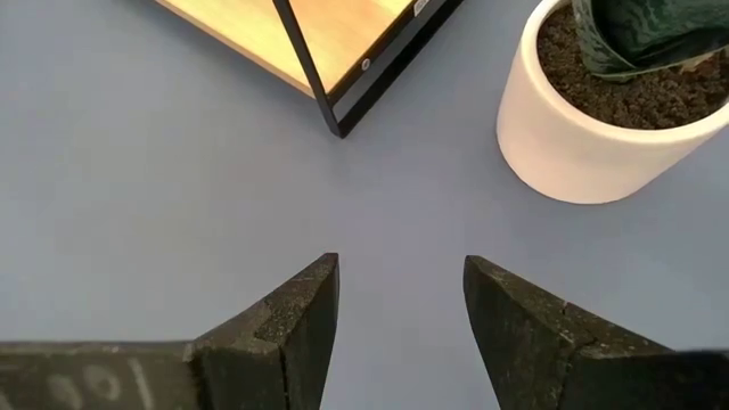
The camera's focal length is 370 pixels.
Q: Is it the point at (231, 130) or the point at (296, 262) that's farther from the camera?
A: point at (231, 130)
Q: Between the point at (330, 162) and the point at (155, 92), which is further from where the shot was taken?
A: point at (155, 92)
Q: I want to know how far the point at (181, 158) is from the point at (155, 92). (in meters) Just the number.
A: 0.072
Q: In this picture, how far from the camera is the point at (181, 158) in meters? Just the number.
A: 0.269
